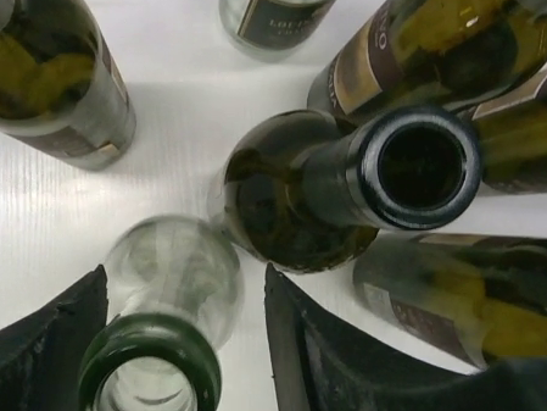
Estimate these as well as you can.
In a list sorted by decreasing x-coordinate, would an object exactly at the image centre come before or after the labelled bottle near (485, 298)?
after

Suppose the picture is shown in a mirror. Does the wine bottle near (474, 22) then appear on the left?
yes

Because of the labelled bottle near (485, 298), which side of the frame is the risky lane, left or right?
right

